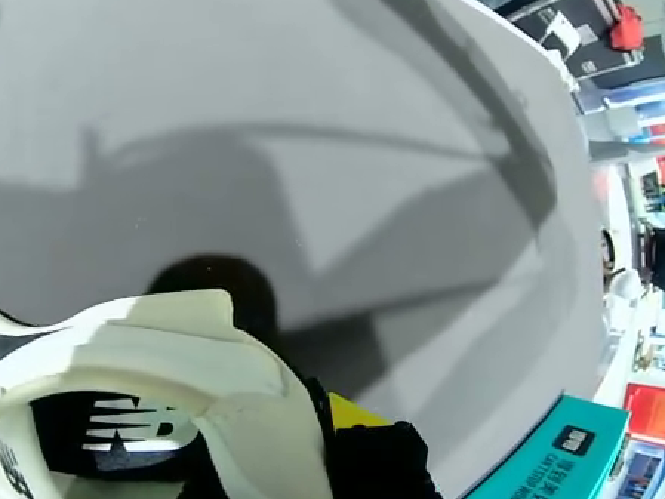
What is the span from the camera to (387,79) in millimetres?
225

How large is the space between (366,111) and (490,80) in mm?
220

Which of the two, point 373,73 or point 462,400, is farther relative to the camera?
point 462,400

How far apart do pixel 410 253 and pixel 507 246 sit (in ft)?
0.451

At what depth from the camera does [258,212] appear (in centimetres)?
17.3

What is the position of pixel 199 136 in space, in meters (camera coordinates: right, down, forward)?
(-0.075, -0.066, 0.159)

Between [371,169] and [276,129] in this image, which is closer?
[276,129]

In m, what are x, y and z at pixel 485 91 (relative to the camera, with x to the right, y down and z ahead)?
(0.174, -0.185, 0.295)

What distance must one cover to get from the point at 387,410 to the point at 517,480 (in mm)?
243

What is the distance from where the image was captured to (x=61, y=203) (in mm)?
121

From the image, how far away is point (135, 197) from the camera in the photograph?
5.59 inches

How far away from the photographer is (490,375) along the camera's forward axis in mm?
269

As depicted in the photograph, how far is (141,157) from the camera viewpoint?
144mm

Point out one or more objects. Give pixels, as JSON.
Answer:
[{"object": "shoe", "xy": [156, 357]}]

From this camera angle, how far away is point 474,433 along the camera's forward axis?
0.259 meters

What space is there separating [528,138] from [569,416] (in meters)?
0.405

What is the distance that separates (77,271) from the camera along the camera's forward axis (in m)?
0.124

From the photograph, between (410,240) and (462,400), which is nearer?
(410,240)
